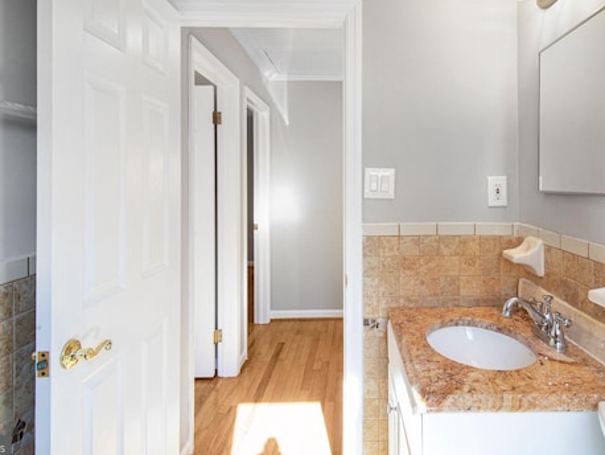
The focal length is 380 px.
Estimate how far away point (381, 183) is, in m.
1.59
